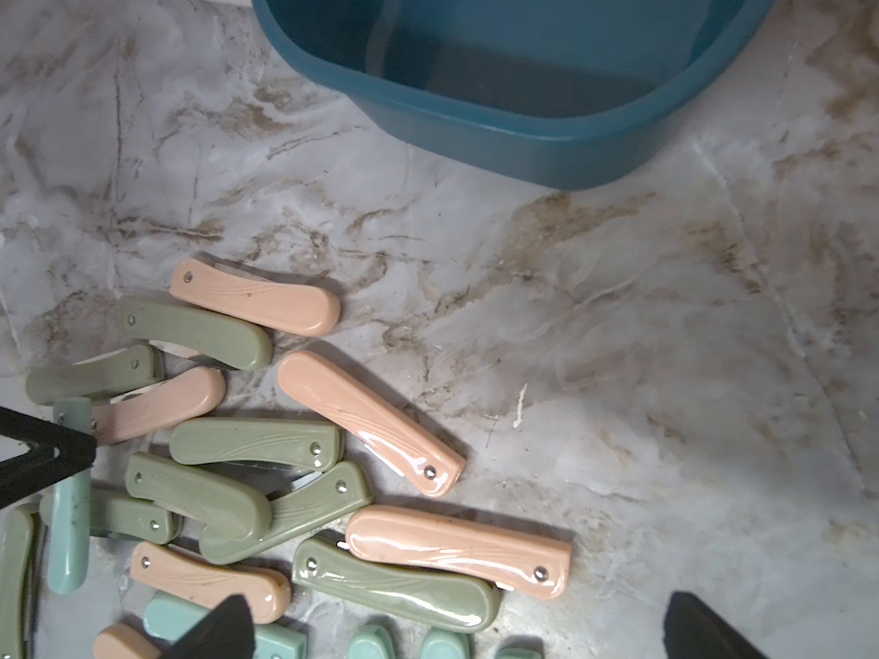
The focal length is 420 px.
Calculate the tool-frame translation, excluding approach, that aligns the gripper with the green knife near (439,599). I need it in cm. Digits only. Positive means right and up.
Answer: [-1.0, -7.0]
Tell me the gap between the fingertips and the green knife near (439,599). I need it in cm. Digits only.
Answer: 9.1
